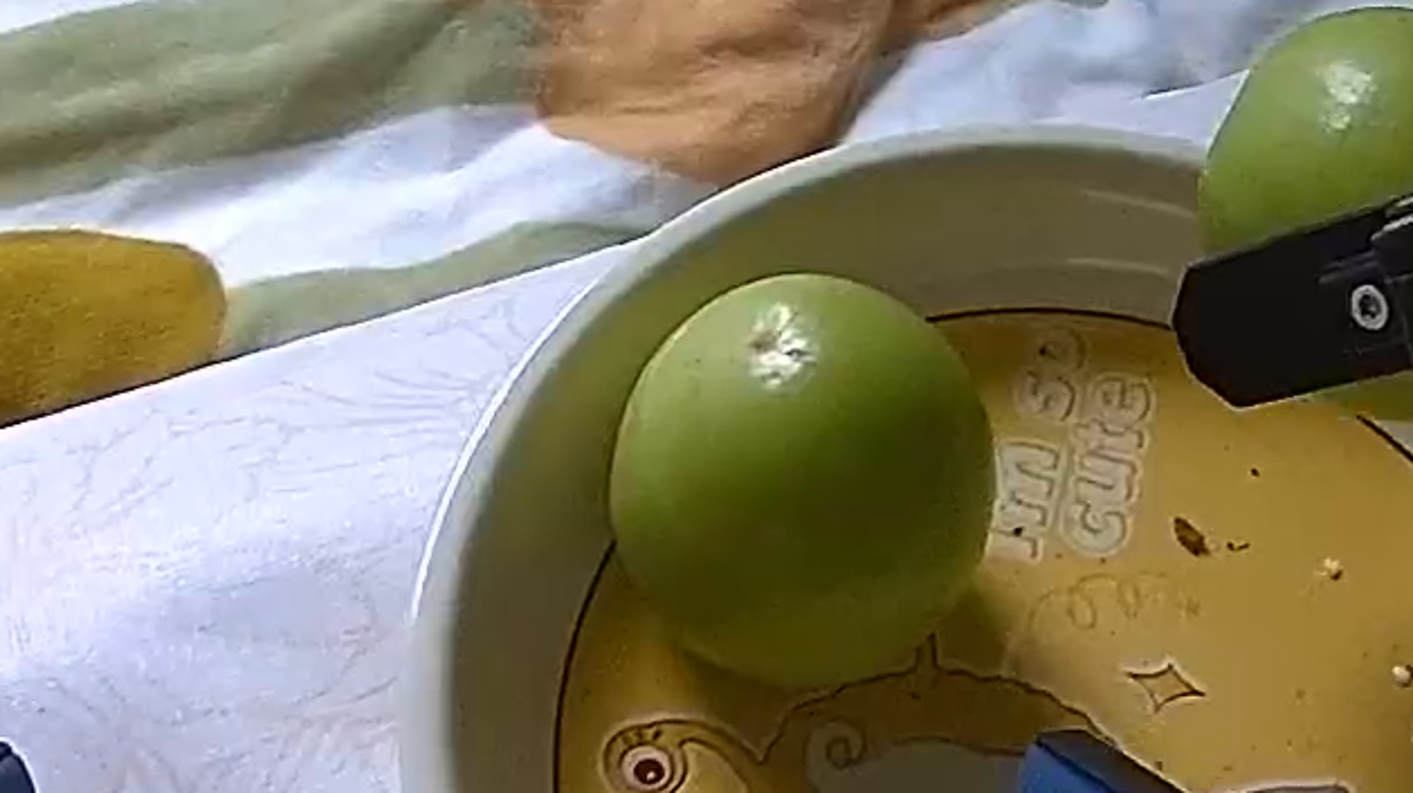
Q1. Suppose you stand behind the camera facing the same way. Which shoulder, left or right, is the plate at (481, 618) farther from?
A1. right

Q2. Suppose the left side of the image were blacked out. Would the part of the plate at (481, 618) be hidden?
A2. yes

